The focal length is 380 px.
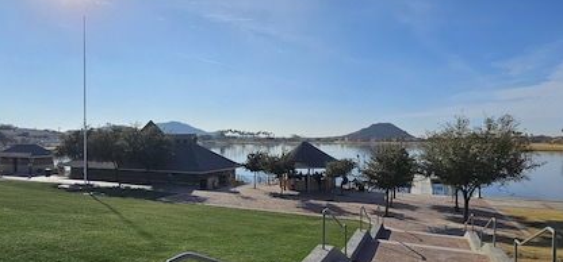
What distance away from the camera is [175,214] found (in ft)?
43.8

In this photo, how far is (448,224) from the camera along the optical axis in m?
16.8

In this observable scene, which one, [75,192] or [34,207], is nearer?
[34,207]

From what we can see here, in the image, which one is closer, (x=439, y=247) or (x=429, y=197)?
(x=439, y=247)

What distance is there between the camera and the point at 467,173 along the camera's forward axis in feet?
56.6

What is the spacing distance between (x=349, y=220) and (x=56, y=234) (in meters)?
11.0

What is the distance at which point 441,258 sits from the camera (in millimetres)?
9198

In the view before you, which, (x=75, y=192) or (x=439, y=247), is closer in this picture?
(x=439, y=247)

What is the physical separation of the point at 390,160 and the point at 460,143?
127 inches

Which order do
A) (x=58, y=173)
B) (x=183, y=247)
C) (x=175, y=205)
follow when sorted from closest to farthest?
1. (x=183, y=247)
2. (x=175, y=205)
3. (x=58, y=173)

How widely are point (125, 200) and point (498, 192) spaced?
1310 inches

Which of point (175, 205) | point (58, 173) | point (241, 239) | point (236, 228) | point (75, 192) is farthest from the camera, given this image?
point (58, 173)

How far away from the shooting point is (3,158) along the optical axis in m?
39.2

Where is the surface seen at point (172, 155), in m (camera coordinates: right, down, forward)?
(-9.46, 2.19, 32.17)

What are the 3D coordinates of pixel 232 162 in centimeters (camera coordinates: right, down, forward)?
(-467, 299, 3493)

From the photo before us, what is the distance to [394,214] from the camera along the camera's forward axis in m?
19.2

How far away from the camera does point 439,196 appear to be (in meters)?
26.2

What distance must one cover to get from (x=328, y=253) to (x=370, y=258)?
2.56 meters

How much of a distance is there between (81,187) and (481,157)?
2490 centimetres

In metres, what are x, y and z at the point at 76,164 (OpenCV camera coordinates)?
(-19.22, 3.13, 34.20)

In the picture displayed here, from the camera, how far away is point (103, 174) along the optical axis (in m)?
34.4

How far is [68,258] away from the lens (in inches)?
222

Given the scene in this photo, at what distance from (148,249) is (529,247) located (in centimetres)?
1125
